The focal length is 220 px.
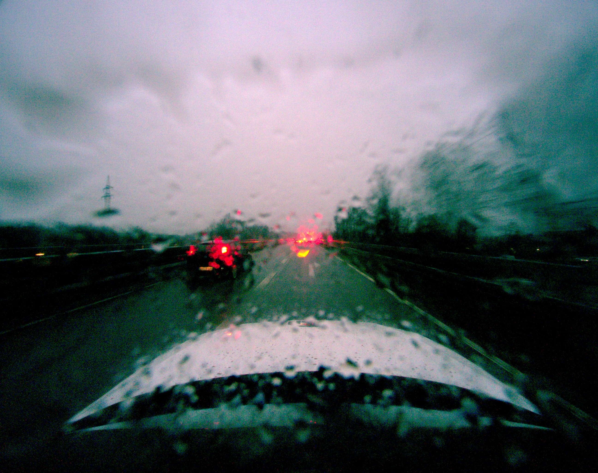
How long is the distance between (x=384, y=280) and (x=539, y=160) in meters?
6.85

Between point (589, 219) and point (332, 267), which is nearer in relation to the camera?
point (589, 219)

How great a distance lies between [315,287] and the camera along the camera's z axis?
6.69 m

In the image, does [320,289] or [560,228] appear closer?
[320,289]

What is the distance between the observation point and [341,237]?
4246cm

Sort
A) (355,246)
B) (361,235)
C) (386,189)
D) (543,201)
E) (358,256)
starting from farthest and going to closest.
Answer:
(361,235), (386,189), (355,246), (358,256), (543,201)

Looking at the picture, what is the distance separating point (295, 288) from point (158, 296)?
372cm

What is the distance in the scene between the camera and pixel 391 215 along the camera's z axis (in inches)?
768

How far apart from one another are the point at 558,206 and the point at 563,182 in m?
1.16

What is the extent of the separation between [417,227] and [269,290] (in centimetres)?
1342

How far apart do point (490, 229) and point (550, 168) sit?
14.5ft

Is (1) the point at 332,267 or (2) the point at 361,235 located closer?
(1) the point at 332,267

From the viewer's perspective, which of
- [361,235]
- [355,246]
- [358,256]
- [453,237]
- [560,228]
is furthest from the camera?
[361,235]

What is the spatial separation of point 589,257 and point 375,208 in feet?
49.7

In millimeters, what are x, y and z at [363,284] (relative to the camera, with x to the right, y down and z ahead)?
(1869, 1520, 6990)

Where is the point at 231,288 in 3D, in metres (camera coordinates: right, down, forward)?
(-2.10, 1.56, 6.61)

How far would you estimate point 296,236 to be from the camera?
49005 millimetres

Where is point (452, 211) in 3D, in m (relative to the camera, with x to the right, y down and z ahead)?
(7.49, -1.17, 11.25)

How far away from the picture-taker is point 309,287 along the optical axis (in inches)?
268

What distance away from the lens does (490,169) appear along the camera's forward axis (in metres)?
11.5

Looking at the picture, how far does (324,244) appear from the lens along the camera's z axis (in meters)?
41.8

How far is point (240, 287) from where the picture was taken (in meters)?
6.67

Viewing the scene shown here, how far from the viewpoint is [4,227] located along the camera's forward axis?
3296 cm
